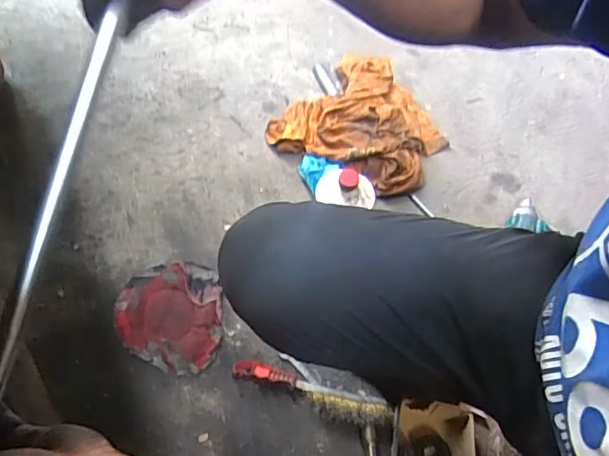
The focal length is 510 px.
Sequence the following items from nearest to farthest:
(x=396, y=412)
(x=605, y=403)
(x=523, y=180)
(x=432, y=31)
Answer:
(x=605, y=403), (x=432, y=31), (x=396, y=412), (x=523, y=180)

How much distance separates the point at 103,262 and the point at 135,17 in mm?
555

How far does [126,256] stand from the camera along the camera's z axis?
862 millimetres

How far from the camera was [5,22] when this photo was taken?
43.46 inches

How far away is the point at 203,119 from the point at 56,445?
796 millimetres

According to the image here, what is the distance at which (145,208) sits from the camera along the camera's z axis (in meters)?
0.91

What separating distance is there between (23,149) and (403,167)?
0.68 m

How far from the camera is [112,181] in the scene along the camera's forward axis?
935 mm

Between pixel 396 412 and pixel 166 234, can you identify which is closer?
pixel 396 412

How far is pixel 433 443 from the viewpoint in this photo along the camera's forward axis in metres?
0.74

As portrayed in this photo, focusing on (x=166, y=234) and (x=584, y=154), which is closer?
(x=166, y=234)

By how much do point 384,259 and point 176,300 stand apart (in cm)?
49.2

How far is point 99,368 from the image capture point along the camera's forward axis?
2.534 feet

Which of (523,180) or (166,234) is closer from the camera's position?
(166,234)

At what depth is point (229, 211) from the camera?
3.033 feet

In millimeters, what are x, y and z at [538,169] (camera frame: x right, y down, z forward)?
(471, -118, 1034)

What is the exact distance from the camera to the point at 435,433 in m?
0.74

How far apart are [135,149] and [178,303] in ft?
1.12

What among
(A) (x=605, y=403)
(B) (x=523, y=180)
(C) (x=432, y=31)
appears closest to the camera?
(A) (x=605, y=403)

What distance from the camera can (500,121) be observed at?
3.586 ft

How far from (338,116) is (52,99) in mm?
573

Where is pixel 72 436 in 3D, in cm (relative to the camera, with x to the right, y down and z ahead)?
(-15.1, 13.5, 33.2)

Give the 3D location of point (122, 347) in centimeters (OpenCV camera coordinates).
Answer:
(-28.3, 18.5, 79.3)
